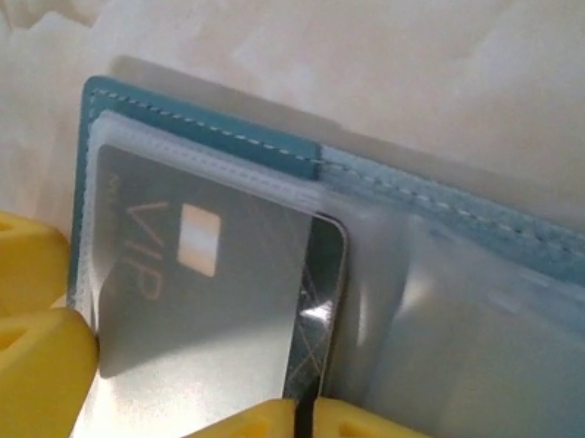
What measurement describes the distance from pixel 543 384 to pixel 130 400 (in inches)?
3.14

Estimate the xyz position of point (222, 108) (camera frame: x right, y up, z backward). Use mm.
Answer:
(-13, 20, -105)

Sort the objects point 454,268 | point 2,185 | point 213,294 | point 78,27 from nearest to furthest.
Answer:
point 454,268, point 213,294, point 78,27, point 2,185

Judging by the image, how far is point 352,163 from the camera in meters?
0.09

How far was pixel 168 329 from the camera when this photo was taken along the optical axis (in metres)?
0.11

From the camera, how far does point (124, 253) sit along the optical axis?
112mm

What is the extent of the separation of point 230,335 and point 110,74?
6.3 cm

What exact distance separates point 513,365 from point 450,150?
30mm

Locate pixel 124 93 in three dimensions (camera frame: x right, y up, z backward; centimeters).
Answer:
(-3.2, 2.4, -11.0)

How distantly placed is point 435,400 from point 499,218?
0.03 meters

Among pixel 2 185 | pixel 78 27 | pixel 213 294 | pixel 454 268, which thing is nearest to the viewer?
pixel 454 268

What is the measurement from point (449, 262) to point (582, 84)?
0.03 m

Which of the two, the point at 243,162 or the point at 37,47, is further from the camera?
the point at 37,47

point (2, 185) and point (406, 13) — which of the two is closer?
point (406, 13)

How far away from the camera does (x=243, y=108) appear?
0.10 metres

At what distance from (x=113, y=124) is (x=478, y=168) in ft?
0.22

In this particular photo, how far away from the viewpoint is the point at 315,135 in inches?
3.68

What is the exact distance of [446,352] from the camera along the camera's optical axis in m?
0.08

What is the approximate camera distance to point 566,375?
0.235 ft

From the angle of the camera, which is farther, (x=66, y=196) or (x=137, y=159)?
(x=66, y=196)

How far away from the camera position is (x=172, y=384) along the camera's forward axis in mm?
110

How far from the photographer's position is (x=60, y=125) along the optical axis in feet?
0.45

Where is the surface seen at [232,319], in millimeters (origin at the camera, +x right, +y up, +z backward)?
(-10, -17, -99)
